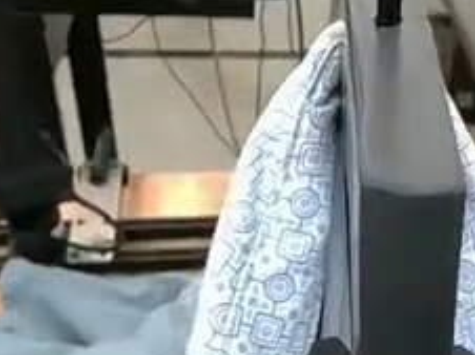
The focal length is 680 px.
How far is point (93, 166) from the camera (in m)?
0.88
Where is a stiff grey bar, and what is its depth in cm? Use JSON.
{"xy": [404, 171], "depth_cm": 8.1}
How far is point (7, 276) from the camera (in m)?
0.71
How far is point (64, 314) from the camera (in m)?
0.68
